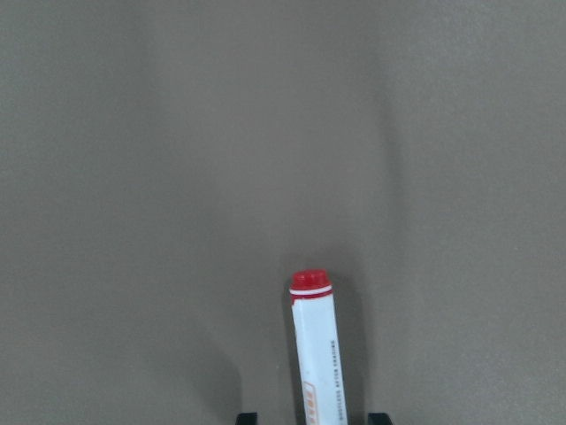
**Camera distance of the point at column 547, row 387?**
15.6 centimetres

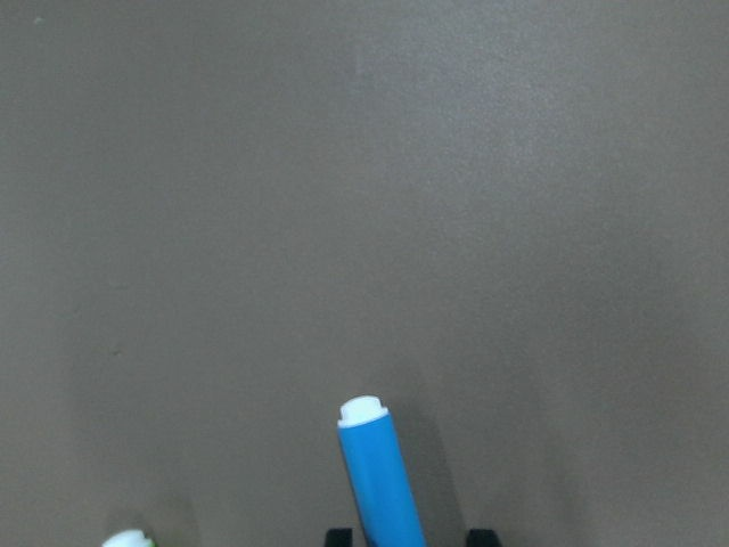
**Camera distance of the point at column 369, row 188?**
17.2 centimetres

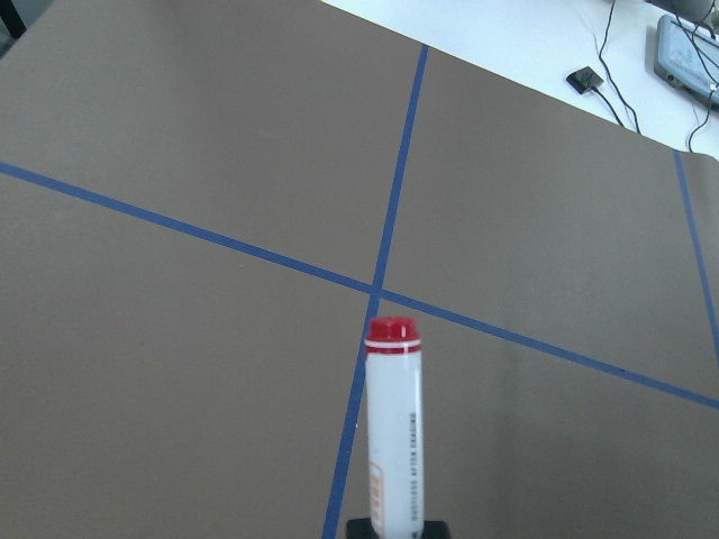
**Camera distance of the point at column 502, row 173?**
62.3 centimetres

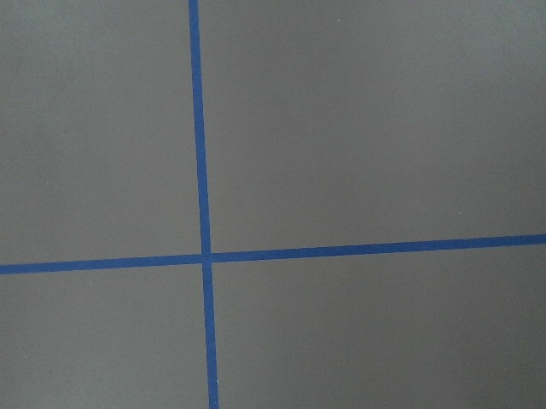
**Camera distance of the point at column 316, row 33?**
41.8 centimetres

